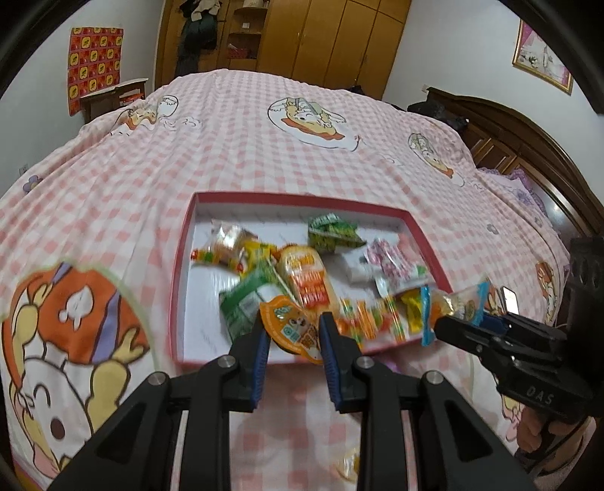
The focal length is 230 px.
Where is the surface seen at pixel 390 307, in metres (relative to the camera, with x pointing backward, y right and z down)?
(-0.200, 0.091, 0.046)

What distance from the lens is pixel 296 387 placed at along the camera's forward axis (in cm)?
16.2

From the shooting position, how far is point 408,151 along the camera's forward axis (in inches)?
27.59

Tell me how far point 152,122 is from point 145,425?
646 millimetres

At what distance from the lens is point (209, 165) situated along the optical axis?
1.058 feet

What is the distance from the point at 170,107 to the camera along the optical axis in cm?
50.0

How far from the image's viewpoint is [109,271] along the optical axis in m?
0.167

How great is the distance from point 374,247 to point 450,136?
3.771 ft

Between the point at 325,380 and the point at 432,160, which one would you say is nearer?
the point at 325,380

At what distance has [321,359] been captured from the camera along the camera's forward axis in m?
0.103

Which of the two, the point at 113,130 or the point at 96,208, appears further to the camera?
the point at 113,130

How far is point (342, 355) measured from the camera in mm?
82

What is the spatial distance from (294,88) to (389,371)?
0.926 metres

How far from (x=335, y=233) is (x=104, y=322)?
0.745 ft

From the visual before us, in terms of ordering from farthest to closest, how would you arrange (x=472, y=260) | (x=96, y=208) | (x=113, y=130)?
1. (x=113, y=130)
2. (x=472, y=260)
3. (x=96, y=208)

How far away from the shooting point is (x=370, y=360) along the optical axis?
7.6cm

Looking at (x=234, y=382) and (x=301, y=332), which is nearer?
(x=234, y=382)

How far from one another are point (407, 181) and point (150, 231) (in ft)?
1.553

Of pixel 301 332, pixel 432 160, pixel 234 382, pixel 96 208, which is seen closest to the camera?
pixel 234 382

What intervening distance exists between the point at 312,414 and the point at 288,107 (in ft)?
2.511

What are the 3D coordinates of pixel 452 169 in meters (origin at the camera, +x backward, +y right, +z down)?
(-0.779, 0.702, -0.389)

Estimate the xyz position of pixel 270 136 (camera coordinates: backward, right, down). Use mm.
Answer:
(-471, -50, -278)

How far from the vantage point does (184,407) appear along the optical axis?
0.202 ft
